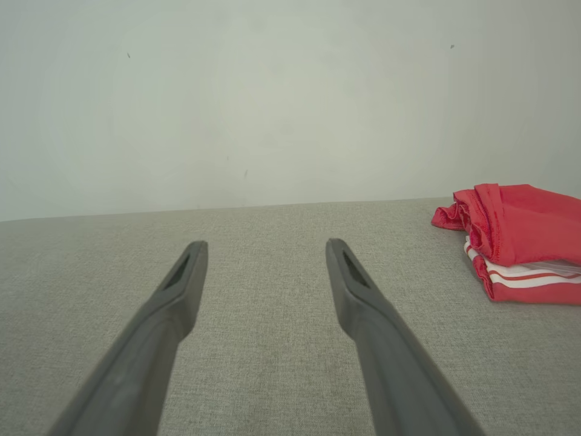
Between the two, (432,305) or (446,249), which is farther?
(446,249)

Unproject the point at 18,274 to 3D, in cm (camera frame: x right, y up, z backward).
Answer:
(-32.2, -6.5, -32.5)

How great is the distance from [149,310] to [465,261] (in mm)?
305

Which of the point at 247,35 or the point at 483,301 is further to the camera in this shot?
the point at 247,35

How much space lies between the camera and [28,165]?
0.653m

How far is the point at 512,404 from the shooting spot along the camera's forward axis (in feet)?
0.567

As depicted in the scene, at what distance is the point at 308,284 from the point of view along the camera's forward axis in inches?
10.78

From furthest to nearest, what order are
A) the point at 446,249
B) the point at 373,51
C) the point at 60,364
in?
the point at 373,51 → the point at 446,249 → the point at 60,364

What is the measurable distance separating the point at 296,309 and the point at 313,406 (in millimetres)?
81

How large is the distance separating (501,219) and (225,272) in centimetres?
28.3

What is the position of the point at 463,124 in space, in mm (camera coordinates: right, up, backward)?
(315, 170, -563)

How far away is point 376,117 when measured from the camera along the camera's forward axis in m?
0.569

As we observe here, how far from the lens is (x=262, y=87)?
1.833 feet

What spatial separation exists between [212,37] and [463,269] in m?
0.532

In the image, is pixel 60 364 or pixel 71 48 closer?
pixel 60 364

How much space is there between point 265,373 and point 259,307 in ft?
0.206

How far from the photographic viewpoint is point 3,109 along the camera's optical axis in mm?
604

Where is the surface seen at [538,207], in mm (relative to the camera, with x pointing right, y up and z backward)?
(270, 11, -330)

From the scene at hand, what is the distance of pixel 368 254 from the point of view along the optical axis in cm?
31.3

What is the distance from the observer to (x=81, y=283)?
29.9 cm

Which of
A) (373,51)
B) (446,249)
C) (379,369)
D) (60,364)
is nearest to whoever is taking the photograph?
(379,369)

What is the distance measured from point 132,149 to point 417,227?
0.573 meters

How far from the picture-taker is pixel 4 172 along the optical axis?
66.5cm
